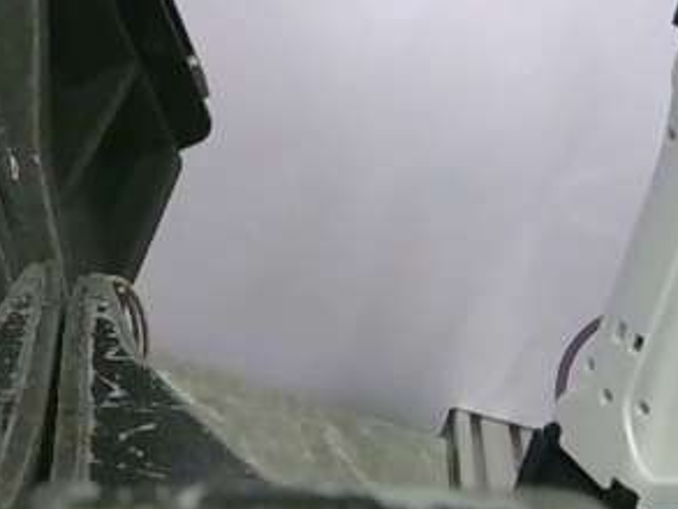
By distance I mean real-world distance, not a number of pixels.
As the crow flies, the spot at <195, 450> to the spot at <447, 385> is 0.748 meters.
The range from the camera to the spot at <329, 84> is 0.741 meters.
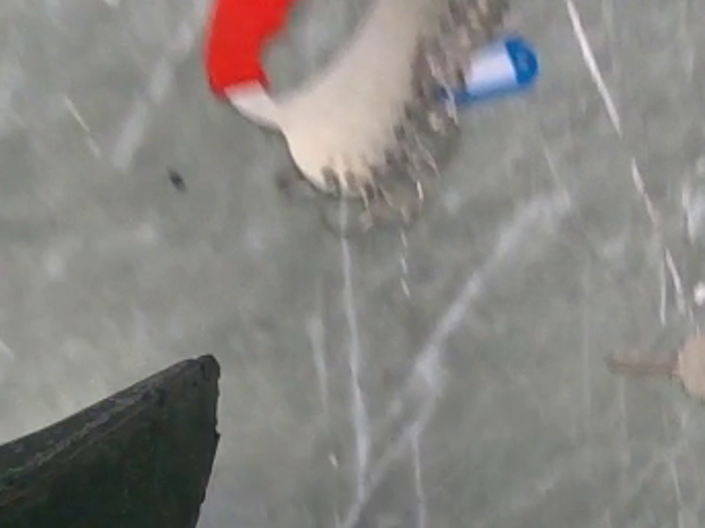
As the crow flies, the spot at <397, 393> to the spot at <142, 11> is 0.168 meters.
The range from the camera to the spot at <153, 524> is 0.129 meters.
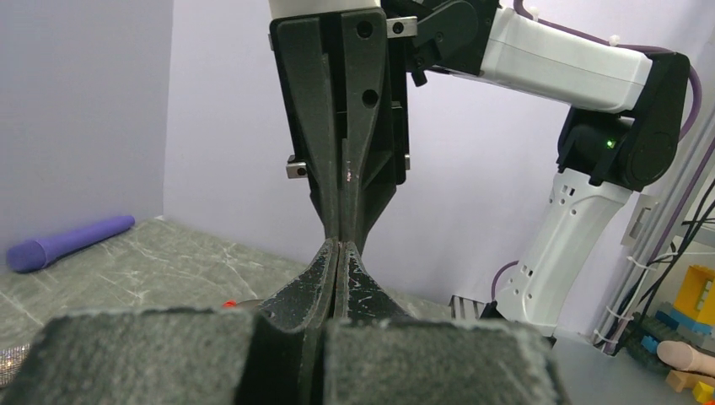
As the crow flies, the spot at <402, 72> to the spot at <674, 293> is 0.878 meters.
The range from the camera to the spot at <396, 37> is 0.197 meters.
